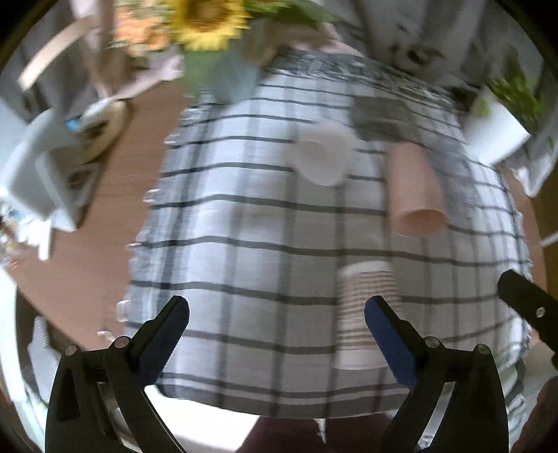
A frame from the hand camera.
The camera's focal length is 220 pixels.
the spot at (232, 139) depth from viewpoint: 289 millimetres
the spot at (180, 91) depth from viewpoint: 361 millimetres
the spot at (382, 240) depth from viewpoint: 234 millimetres
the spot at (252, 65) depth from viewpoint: 258 millimetres
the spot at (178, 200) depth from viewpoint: 256 millimetres
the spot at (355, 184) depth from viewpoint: 260 millimetres
